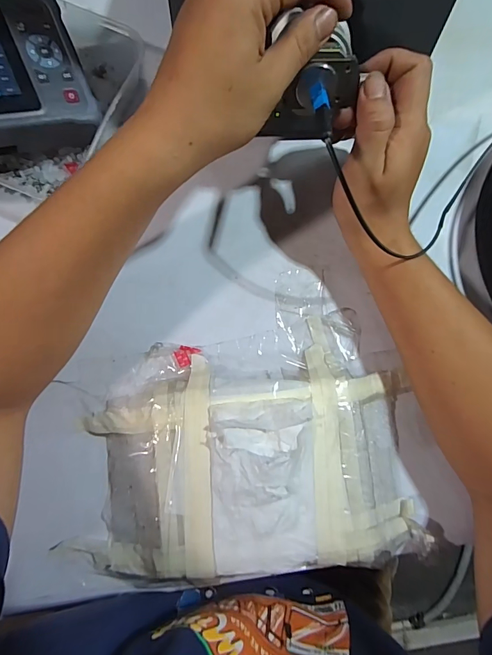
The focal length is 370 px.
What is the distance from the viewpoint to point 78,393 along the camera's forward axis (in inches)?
12.49

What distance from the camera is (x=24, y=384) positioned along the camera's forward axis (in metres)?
0.249

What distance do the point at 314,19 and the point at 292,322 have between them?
0.211 metres

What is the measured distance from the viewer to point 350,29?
0.268 meters

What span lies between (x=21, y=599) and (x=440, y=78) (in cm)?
59.1

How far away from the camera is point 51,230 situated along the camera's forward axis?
223mm

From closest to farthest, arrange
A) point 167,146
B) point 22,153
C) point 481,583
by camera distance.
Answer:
point 167,146 < point 481,583 < point 22,153

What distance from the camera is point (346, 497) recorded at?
0.284 meters

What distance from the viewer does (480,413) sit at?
259 mm

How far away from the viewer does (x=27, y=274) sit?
0.745 ft

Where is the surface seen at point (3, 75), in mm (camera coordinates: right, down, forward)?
(-180, -188, 276)

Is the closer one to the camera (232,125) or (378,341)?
(232,125)

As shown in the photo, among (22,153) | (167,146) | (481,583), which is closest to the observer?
(167,146)

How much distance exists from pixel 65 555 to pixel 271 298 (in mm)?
272

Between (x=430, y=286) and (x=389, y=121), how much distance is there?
0.121 meters

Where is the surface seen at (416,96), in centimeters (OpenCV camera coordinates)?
(11.6, -15.7, 25.2)

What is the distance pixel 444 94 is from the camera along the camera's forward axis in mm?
363

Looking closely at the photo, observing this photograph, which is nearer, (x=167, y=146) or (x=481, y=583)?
(x=167, y=146)

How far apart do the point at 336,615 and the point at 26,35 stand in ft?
1.735

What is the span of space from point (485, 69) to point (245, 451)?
0.435 meters

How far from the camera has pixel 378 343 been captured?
334 millimetres

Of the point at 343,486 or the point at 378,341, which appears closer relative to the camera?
the point at 343,486

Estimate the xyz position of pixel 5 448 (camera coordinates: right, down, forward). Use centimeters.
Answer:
(-15.7, 7.9, 24.2)
